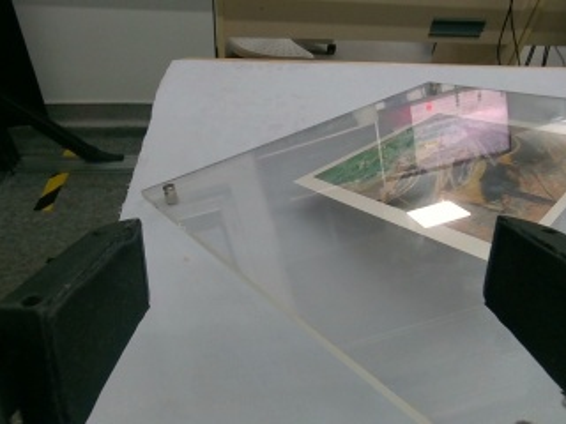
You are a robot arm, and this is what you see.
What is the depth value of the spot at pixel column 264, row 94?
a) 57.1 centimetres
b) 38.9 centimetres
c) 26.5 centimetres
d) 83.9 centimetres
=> b
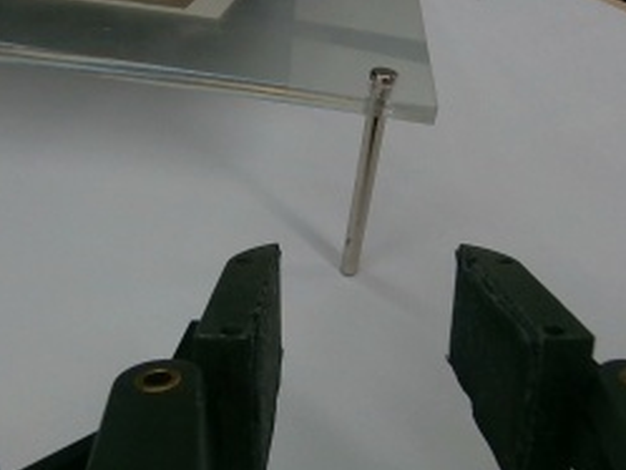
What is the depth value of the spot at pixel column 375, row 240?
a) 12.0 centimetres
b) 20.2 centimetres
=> b
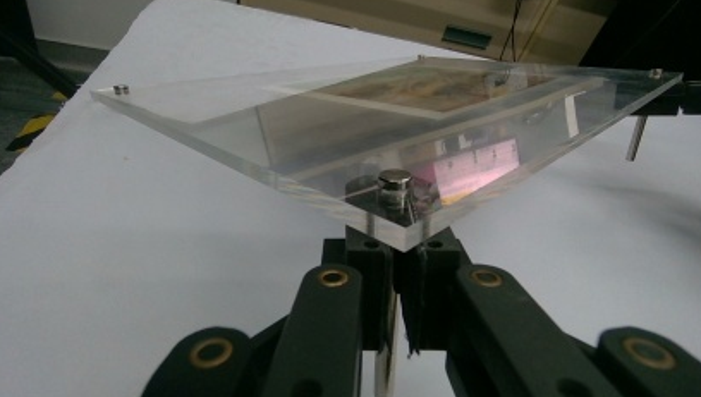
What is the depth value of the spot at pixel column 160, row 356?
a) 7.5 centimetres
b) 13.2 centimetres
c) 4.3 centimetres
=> b
